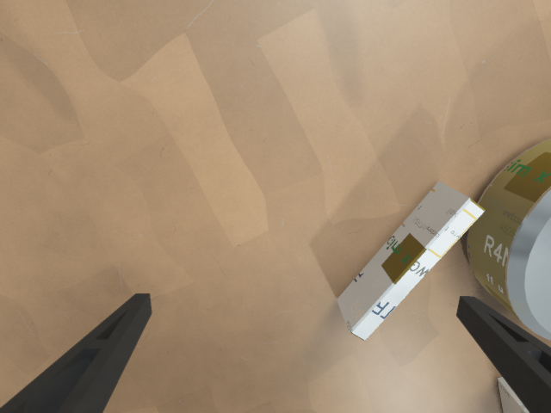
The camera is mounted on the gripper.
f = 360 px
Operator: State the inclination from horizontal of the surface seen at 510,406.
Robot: 90°
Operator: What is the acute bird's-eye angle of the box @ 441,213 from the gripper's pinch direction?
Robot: 56°
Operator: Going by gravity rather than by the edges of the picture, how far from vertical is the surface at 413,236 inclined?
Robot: 0°
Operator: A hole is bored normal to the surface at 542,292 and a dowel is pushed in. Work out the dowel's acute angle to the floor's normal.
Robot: 0°
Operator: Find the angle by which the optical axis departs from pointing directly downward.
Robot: 20°
